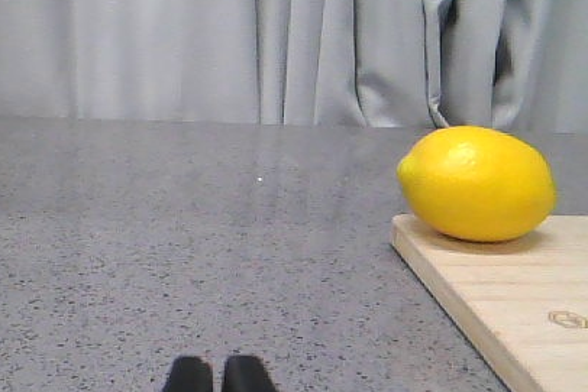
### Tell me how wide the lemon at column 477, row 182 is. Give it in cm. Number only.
8.2

